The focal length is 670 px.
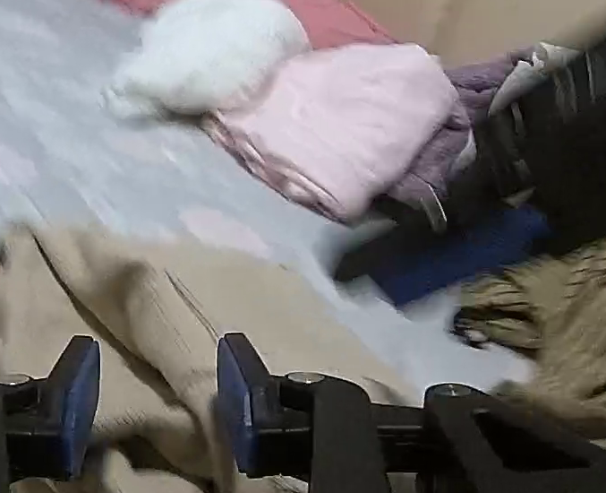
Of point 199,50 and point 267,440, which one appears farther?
point 199,50

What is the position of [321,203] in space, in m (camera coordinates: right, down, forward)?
(0.017, -0.038, 0.586)

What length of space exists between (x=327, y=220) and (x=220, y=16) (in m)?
0.305

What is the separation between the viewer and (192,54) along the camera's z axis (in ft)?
2.229

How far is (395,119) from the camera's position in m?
0.656

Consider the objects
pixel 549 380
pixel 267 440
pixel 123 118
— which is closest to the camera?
pixel 267 440

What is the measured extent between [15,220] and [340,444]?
0.335 m

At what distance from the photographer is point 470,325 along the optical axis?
1.587ft

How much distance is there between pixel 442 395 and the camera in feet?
0.319

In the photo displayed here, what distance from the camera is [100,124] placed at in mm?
581

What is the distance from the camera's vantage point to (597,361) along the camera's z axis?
416 millimetres

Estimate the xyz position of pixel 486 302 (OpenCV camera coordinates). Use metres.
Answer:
(0.140, 0.043, 0.491)

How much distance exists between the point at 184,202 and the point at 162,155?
95 mm

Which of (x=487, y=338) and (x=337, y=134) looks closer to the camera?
(x=487, y=338)

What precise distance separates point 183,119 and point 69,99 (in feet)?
0.409

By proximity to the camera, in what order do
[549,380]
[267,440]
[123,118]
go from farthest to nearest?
[123,118] > [549,380] > [267,440]

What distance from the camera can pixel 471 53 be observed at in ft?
3.998

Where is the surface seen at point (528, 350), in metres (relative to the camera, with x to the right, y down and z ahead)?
(0.175, 0.081, 0.488)

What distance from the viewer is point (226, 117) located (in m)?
0.667

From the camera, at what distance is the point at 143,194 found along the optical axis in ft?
1.567

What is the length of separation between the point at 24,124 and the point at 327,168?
269 mm

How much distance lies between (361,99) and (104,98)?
10.28 inches
